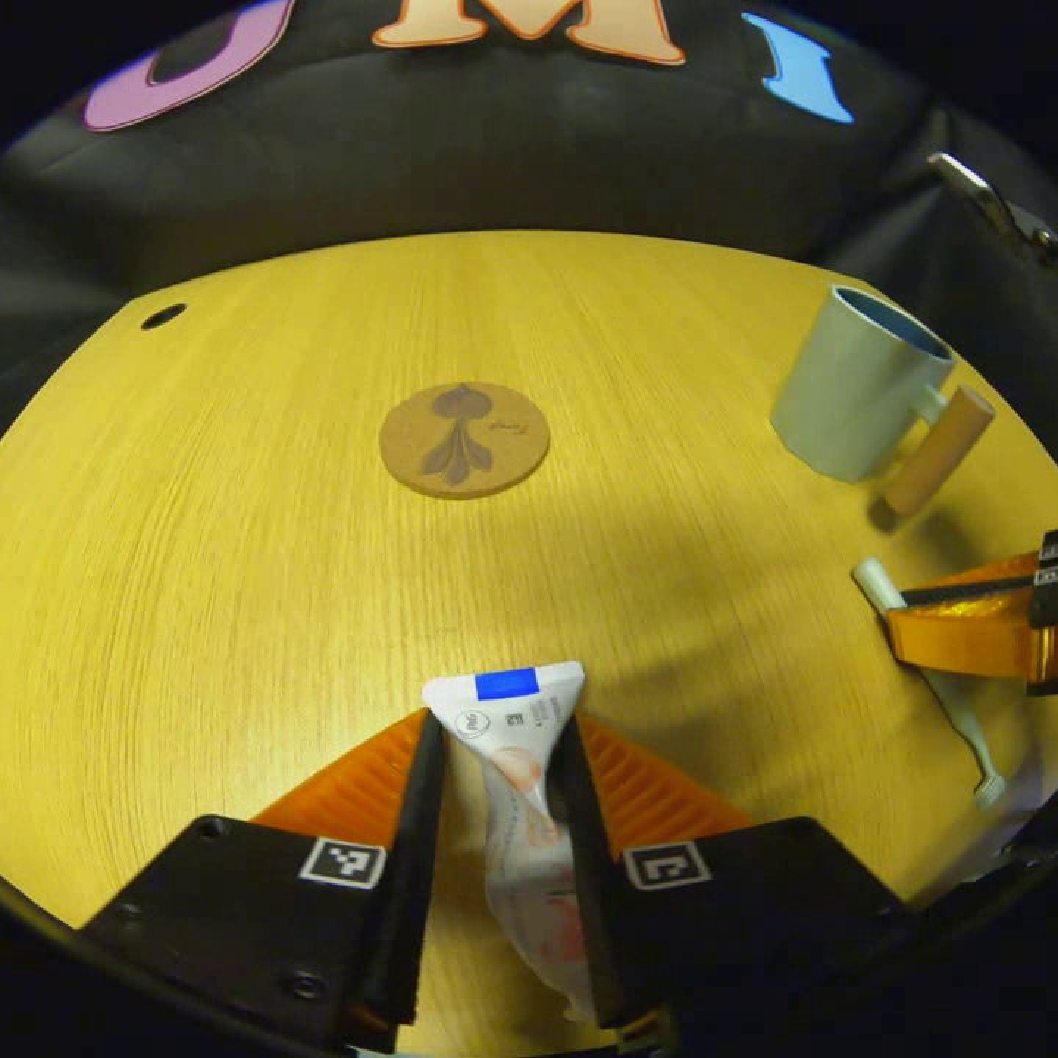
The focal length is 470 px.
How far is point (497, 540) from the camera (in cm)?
17.2
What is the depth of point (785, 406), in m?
0.199
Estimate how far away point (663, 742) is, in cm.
12.8
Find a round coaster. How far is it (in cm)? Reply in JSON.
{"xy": [463, 435], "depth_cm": 19.9}
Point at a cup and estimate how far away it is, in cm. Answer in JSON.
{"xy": [875, 362], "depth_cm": 13.6}
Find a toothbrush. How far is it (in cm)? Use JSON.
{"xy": [875, 582], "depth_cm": 14.8}
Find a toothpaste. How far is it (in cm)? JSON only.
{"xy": [501, 710], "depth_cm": 13.1}
